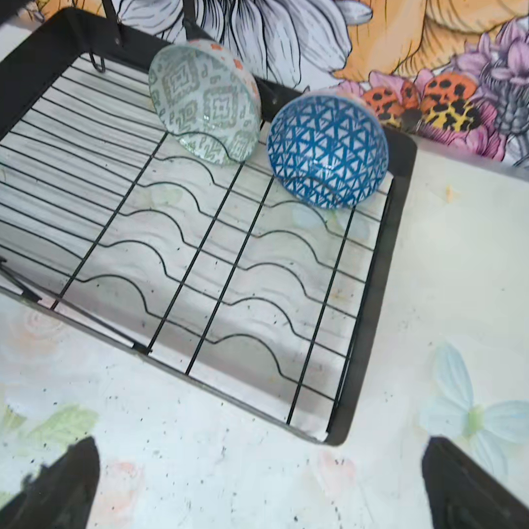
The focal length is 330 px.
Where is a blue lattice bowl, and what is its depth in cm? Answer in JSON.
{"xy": [329, 154], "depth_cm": 30.8}
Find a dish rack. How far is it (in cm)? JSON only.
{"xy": [47, 191], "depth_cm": 32.8}
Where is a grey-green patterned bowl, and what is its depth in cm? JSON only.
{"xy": [204, 99], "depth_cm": 36.6}
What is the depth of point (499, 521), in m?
0.062
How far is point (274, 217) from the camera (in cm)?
33.7
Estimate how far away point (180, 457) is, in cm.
26.9
